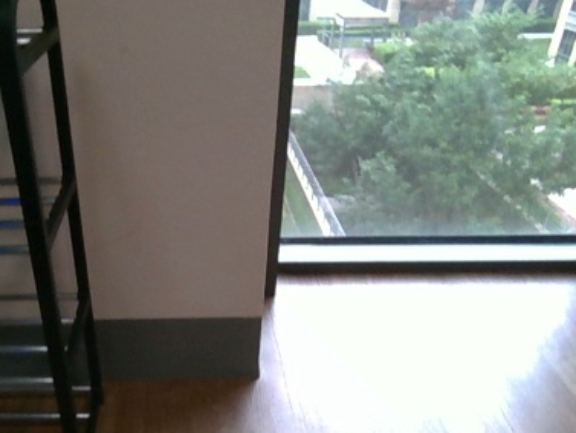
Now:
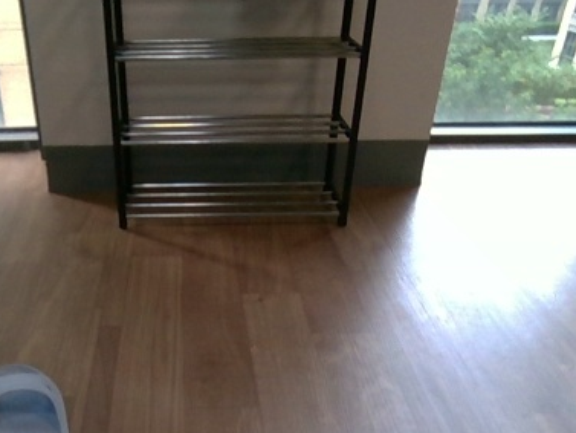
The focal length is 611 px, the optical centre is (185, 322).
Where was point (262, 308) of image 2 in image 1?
hidden
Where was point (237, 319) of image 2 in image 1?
hidden
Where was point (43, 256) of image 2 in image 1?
hidden
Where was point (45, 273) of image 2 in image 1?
hidden
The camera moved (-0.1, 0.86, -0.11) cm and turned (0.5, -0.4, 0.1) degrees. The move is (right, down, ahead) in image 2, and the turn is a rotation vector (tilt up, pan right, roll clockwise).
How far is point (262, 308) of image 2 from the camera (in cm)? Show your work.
In image 1: hidden, so can't triangulate
Depth by eye ≈ 107.5 cm
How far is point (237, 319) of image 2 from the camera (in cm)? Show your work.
In image 1: hidden, so can't triangulate
Depth by eye ≈ 104.2 cm
